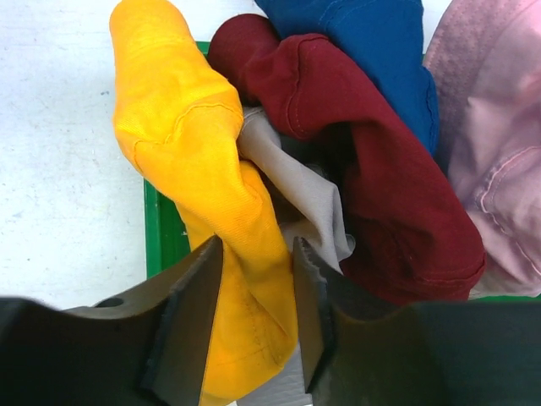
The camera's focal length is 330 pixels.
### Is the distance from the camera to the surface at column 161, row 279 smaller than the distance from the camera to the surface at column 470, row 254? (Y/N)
Y

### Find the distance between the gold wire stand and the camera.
not found

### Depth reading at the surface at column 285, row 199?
16.6 centimetres

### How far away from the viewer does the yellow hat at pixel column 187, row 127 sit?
13.6 centimetres

